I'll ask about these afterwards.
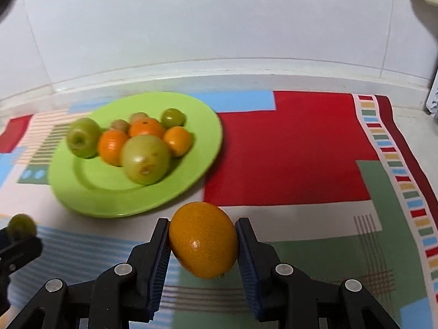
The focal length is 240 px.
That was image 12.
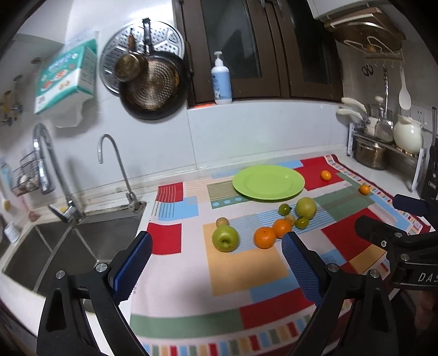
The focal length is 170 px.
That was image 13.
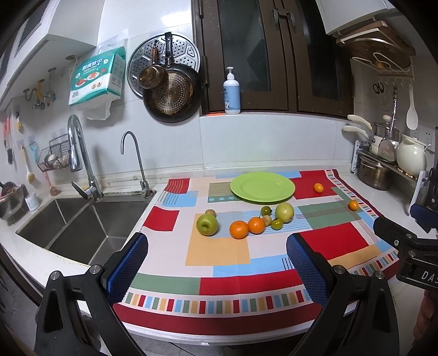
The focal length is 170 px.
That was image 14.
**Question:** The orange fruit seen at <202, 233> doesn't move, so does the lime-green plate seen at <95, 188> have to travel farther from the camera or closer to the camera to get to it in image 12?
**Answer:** Closer

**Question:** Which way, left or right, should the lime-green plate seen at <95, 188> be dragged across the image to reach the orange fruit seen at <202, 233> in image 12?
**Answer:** Right

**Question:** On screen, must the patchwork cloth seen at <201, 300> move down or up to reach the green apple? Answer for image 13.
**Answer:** Up

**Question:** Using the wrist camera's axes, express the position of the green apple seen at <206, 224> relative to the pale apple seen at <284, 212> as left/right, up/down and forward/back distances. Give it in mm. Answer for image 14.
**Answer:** 182 mm to the left, 22 mm down, 15 mm back

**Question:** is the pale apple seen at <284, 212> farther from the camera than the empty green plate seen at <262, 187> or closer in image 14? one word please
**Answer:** Closer

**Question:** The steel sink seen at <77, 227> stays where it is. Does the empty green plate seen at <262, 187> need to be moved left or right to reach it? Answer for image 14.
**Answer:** Left

